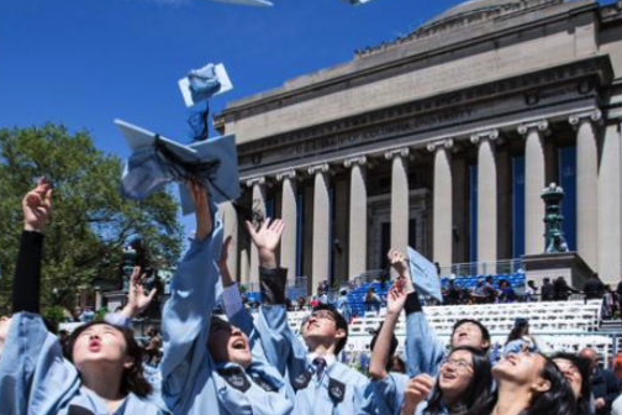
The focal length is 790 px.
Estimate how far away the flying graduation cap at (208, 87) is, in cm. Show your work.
Endpoints: (180, 93), (227, 73)
True span: about 33.2 cm
Apparent span = sqrt((227 - 180)^2 + (93 - 73)^2) = 51 px
Distance = focal length * true span / apparent span = 790 * 33.2 / 51 = 514.3 cm
